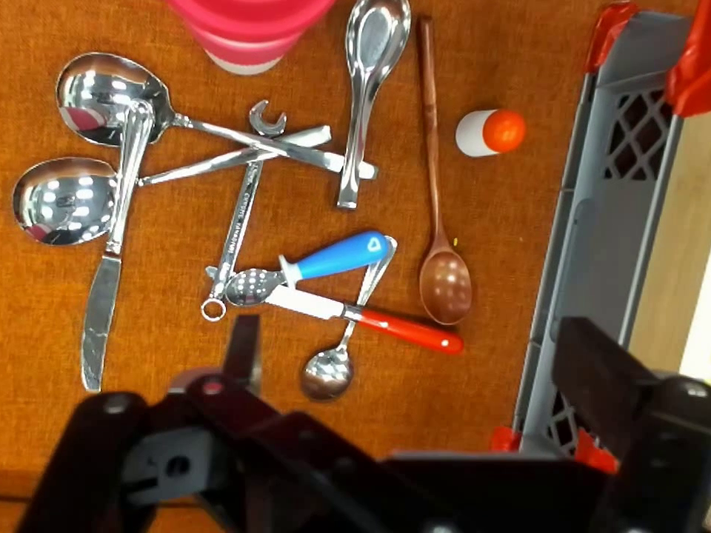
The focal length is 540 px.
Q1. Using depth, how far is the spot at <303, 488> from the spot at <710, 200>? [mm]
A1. 329 mm

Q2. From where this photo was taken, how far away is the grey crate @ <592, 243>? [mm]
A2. 438 mm

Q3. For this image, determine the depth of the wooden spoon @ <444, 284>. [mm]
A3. 451 mm

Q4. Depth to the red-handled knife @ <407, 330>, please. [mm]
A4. 450 mm

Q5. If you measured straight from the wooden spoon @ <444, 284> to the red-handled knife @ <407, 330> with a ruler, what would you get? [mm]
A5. 48 mm

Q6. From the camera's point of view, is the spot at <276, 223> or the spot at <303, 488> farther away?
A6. the spot at <276, 223>

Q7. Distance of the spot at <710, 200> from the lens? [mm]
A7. 326 mm

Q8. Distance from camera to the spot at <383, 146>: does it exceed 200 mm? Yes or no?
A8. yes

